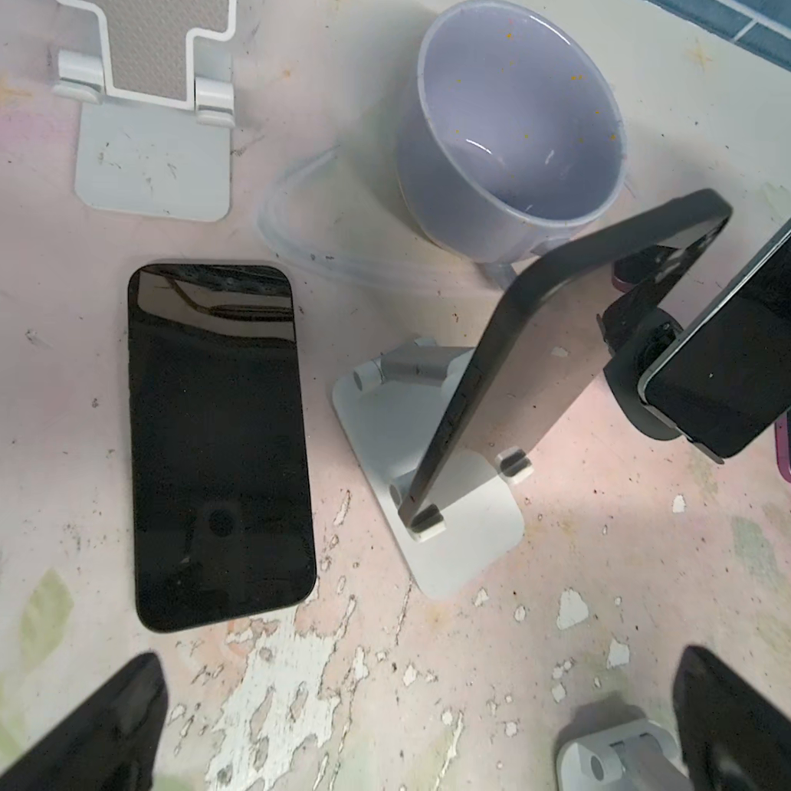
Input: Is the black phone near (x=218, y=454) leftward or rightward of the gripper? Reply in plain English.
Output: Left, no doubt.
Input: left/right distance from the fingertips to the white stand near (x=392, y=396)
Reply in plain English.
Output: Looks like 0.009m to the left.
Input: How far ahead of your fingertips is the white stand near (x=392, y=396), counting only the way the gripper faces? Reply in plain English.
Output: Roughly 0.167m.
